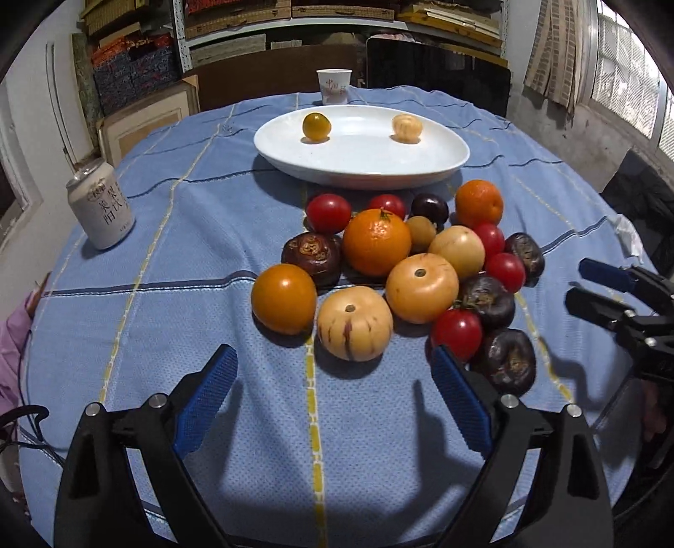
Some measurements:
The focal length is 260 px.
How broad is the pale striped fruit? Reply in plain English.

roughly 0.038 metres

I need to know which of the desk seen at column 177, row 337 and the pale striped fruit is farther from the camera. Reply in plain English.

The desk is more distant.

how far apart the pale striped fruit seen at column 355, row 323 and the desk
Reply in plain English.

approx 0.118 metres

